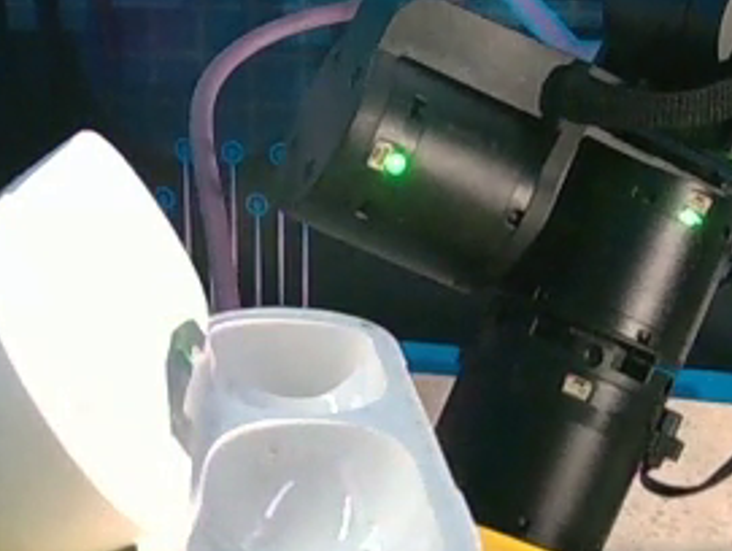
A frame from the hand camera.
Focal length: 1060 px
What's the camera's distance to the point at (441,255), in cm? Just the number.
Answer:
27.5
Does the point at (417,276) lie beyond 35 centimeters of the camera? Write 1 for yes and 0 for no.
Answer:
1
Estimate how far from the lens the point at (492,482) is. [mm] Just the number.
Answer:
290
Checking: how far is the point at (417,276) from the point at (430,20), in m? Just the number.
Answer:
0.508
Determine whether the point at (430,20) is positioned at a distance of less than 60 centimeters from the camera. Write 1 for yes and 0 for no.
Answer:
1
